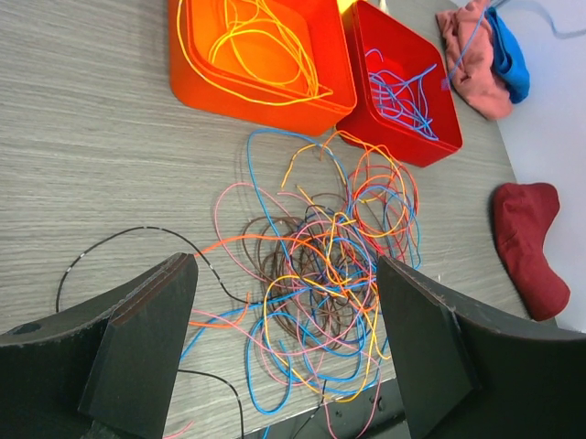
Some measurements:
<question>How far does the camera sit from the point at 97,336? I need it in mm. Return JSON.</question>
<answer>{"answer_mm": 73}</answer>
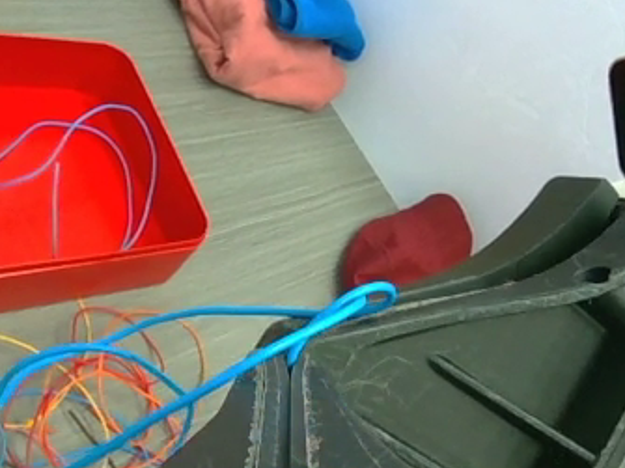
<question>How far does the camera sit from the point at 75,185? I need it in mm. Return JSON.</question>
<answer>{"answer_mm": 552}</answer>
